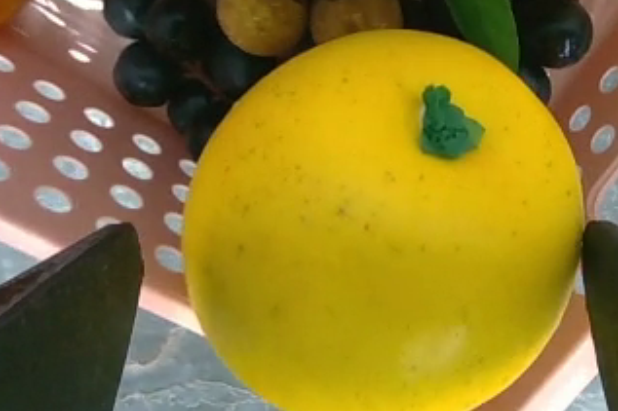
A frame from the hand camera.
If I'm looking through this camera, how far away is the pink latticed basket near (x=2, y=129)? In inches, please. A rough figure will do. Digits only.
7

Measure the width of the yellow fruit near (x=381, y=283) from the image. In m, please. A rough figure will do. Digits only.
0.08

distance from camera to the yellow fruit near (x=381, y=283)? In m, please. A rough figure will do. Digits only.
0.12

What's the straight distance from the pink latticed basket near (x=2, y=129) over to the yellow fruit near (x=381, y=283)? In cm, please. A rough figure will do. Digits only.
11

